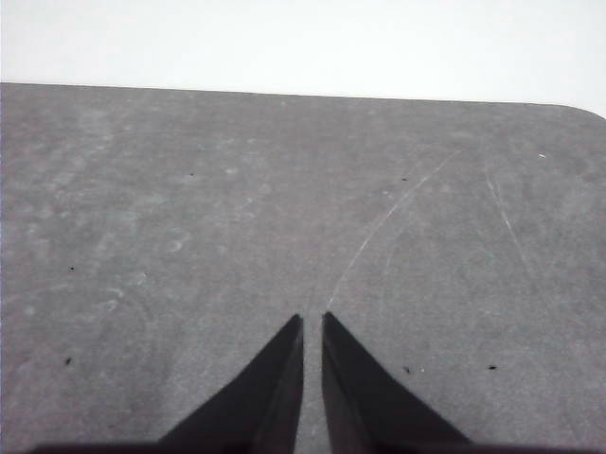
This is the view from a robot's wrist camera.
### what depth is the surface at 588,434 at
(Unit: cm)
22.7 cm.

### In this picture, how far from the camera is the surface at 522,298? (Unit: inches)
12.4 in.

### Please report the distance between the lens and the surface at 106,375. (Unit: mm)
240 mm.

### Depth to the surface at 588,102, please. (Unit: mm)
713 mm.

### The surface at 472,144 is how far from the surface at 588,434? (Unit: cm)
40.5 cm.

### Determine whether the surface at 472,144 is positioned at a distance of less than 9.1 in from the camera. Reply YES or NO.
NO.

